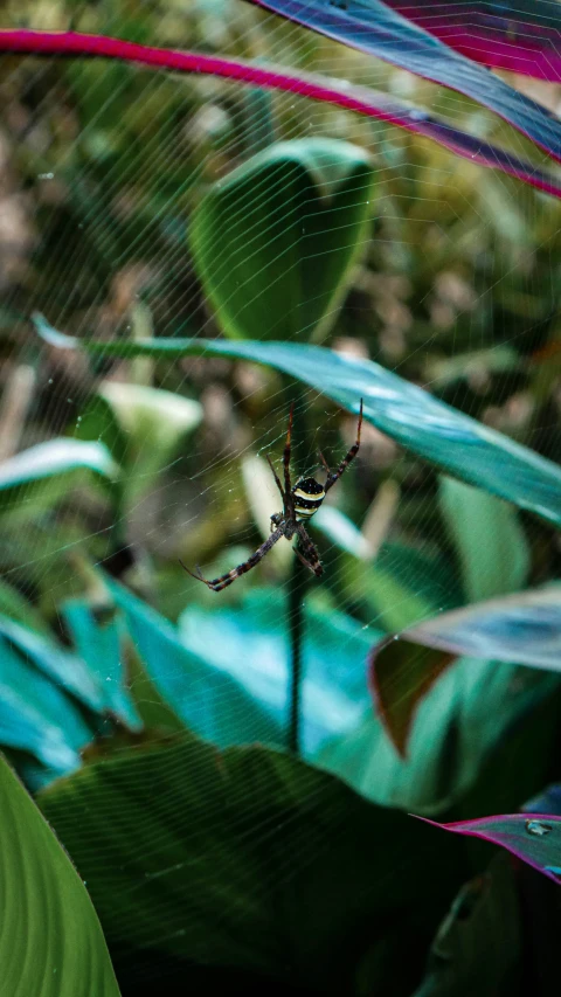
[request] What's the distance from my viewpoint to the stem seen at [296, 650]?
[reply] ~45.8 cm
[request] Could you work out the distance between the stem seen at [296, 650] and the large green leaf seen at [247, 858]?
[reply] ~7.3 cm
